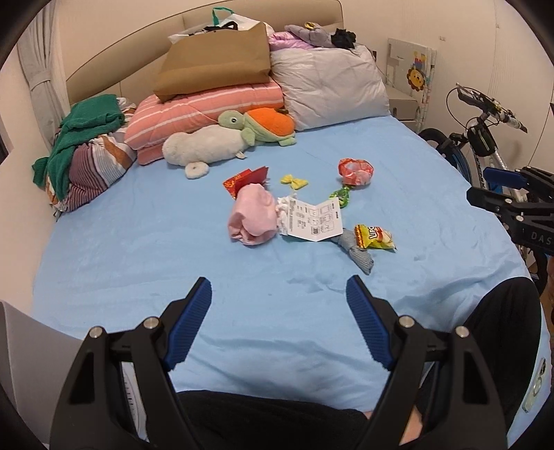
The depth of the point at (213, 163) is 0.637 metres.
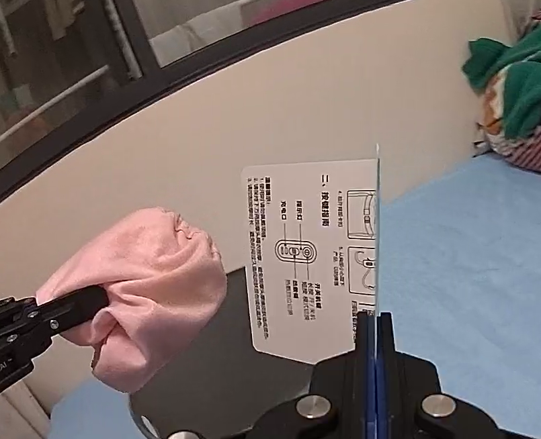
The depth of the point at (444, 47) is 0.984 metres.
